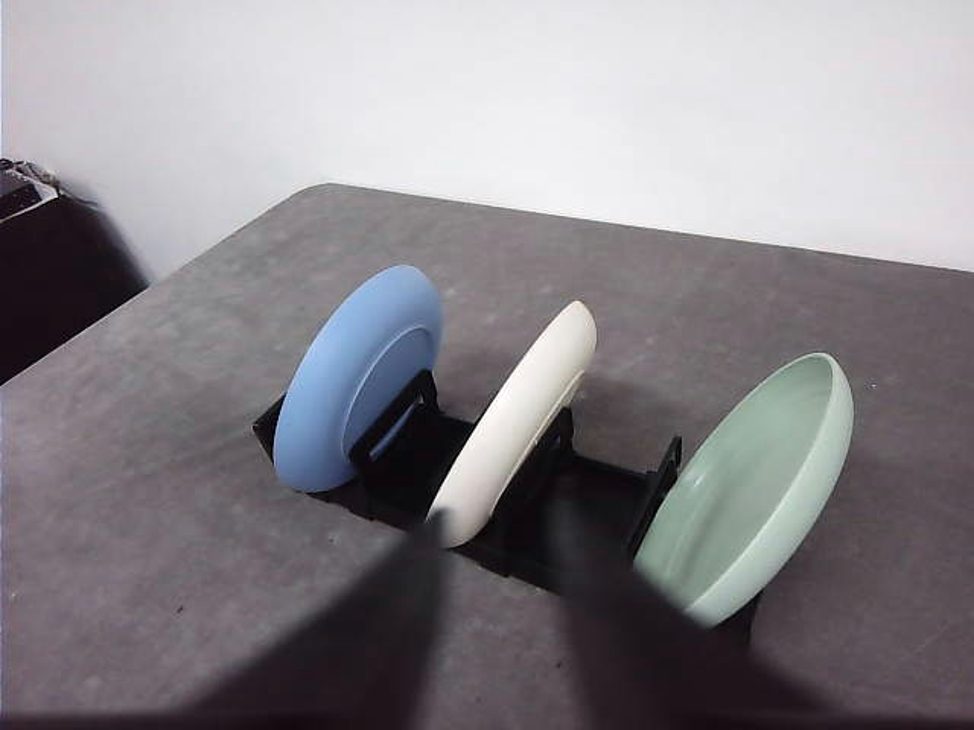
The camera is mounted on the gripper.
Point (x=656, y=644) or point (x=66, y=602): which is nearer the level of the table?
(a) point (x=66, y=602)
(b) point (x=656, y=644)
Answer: a
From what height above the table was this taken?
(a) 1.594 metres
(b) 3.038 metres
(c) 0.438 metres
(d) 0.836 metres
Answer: c
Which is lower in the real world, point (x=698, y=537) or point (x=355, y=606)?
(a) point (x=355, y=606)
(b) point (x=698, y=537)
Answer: b
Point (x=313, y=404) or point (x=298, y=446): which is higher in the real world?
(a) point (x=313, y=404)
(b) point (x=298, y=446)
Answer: a
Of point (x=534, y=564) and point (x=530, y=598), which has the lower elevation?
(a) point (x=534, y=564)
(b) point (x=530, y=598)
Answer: b
